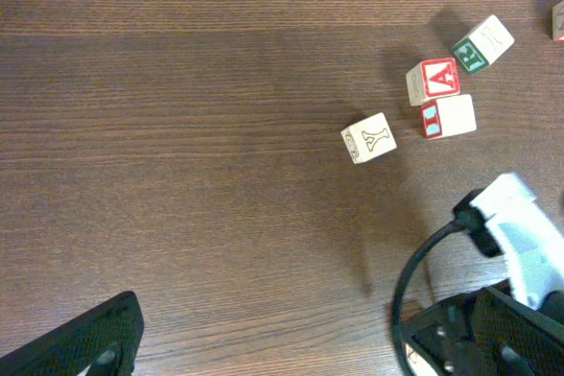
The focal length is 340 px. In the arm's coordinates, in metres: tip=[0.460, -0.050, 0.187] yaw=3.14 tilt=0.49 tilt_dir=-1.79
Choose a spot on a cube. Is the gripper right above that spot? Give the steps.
Cube: at (479, 48)
Spot straight below the gripper: (282, 232)
Error right in the image ≈ 0.160 m
Error up in the image ≈ 0.154 m
Image right, in the arm's axes = (cos(yaw), sin(yaw)) = (cos(3.14), sin(3.14)) = (-1.000, 0.002)
Image up, in the arm's axes = (-sin(yaw), cos(yaw)) = (-0.002, -1.000)
Move = error right · image right + error up · image up = 0.160 · (-1.000, 0.002) + 0.154 · (-0.002, -1.000) = (-0.160, -0.154) m
Goal = tip + move = (0.460, -0.050) + (-0.160, -0.154) = (0.300, -0.204) m
Length of the move = √((-0.160)² + (-0.154)²) = 0.222 m
Lined up (within 0.02 m)? 0.222 ≥ 0.02, so no
